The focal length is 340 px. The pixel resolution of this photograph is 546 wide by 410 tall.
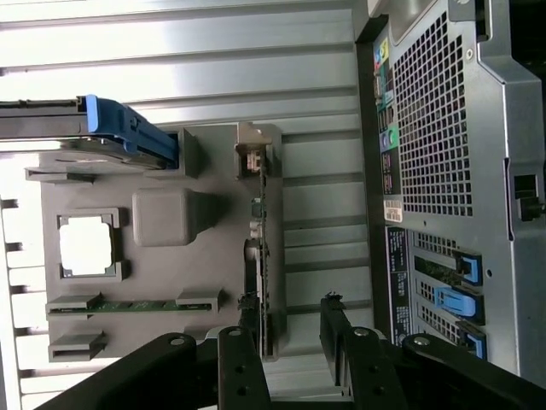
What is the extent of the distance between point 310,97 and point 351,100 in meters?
0.038

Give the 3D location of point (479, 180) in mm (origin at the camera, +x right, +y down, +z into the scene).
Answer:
(100, -14, 161)

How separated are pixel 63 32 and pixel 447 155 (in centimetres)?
34.0

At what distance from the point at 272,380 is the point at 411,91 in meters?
0.273

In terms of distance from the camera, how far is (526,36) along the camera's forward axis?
0.939 feet

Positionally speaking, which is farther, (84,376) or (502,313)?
(84,376)

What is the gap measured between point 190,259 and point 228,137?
116 millimetres

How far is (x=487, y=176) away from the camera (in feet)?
0.508

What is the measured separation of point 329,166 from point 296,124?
0.160ft

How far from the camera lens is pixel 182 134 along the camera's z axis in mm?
263

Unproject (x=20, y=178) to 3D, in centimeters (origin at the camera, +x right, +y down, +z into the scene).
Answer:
(-23.4, -2.8, 30.9)

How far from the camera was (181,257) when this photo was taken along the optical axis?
1.000 ft

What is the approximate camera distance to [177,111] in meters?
0.307

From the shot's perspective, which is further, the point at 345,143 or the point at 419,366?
the point at 345,143

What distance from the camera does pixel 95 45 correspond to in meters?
0.305

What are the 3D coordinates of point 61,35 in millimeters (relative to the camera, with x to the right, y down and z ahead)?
(-193, -160, 305)

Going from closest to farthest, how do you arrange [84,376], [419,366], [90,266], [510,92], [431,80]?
[419,366], [510,92], [431,80], [90,266], [84,376]

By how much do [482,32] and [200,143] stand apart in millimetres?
221

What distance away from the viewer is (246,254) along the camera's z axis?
23.4 cm

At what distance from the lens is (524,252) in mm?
143

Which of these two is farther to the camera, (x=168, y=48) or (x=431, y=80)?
(x=168, y=48)

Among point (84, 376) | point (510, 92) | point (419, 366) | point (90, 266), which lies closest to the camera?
point (419, 366)

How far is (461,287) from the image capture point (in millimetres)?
182
